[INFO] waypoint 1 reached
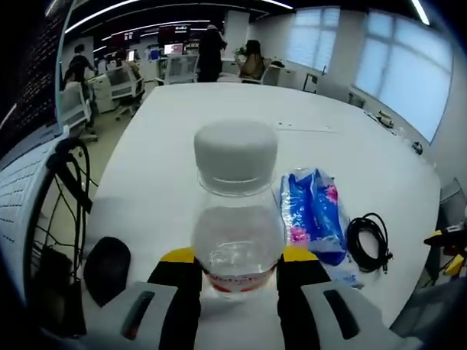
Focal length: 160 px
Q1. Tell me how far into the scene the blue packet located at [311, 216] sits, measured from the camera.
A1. Around 189 millimetres.

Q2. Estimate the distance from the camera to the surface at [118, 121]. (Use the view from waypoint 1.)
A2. About 1992 millimetres from the camera.

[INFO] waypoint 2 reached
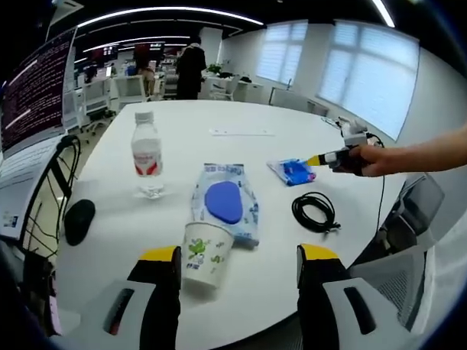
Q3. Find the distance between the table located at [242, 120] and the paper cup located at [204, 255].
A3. roughly 696 millimetres

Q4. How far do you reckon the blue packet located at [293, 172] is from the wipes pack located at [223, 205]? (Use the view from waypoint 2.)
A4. It comes to 234 millimetres.

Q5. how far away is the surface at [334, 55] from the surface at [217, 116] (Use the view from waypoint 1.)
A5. ~3354 millimetres

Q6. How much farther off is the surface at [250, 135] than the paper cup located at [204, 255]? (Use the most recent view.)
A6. The surface at [250, 135] is 455 millimetres farther back.

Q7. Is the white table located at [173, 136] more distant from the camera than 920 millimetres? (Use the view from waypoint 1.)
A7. no

